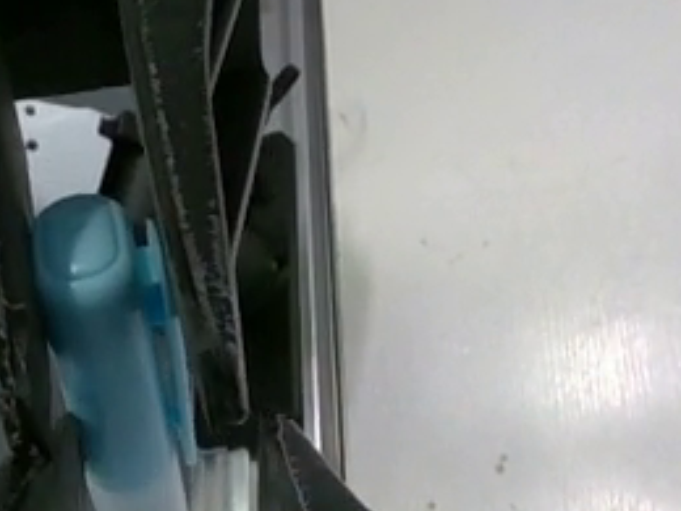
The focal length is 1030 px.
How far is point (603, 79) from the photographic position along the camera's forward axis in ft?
1.836

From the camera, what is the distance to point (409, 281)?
57.3 cm

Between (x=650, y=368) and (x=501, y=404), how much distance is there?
72 mm

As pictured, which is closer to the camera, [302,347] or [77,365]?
[77,365]

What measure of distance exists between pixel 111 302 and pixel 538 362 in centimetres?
40.4

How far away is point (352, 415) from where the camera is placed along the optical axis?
1.826ft

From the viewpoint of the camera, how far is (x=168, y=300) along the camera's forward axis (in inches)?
5.43

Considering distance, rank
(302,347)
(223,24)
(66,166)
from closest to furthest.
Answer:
1. (223,24)
2. (66,166)
3. (302,347)

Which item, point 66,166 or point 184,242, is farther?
point 66,166

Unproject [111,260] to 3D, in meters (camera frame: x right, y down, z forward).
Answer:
(-0.030, 0.001, 0.131)

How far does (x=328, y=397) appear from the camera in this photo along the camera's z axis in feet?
1.856

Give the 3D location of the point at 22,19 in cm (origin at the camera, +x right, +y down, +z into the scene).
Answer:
(-5.2, -3.9, 16.6)

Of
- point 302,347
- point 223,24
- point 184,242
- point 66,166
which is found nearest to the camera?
point 184,242

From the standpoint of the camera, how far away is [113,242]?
133 mm

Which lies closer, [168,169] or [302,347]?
[168,169]

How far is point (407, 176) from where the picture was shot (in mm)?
604

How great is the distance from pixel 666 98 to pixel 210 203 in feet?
1.482

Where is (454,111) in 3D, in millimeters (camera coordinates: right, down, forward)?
(63, -81, 604)

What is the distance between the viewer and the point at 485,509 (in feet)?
1.624

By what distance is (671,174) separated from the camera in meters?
0.517

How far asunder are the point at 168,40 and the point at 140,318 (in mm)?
37

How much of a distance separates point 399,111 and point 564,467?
0.242 meters
